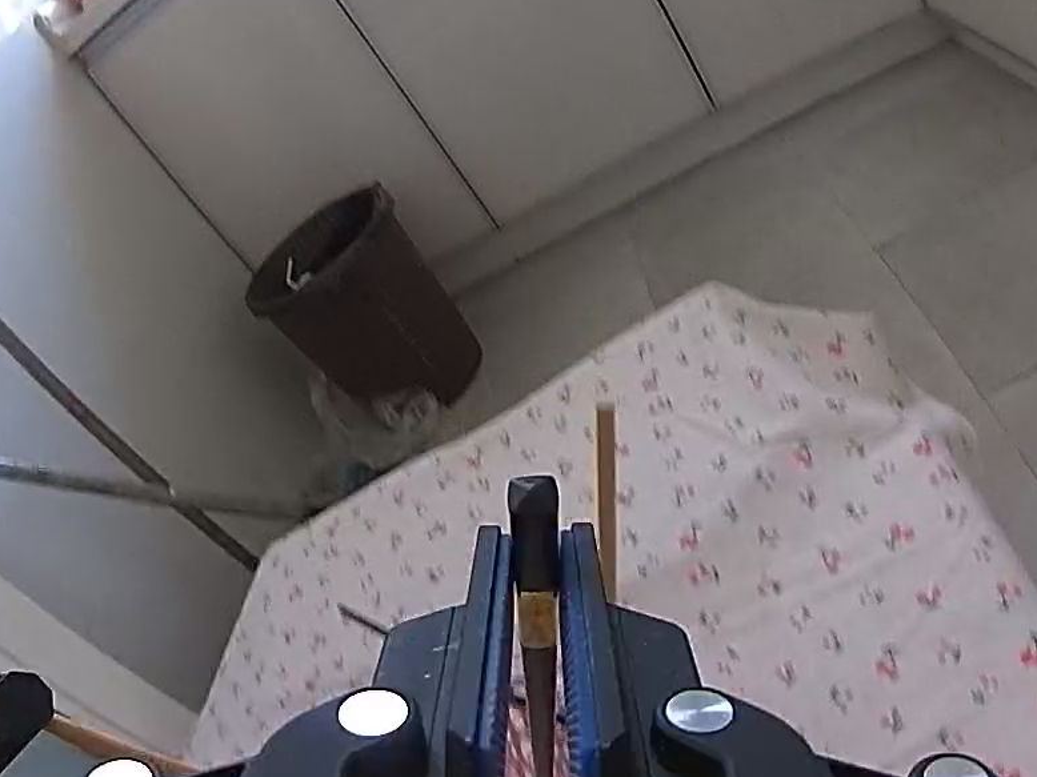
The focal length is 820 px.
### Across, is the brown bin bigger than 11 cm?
Yes.

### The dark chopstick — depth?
Roughly 12.3 cm.

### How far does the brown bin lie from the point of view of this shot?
109.9 cm or so.

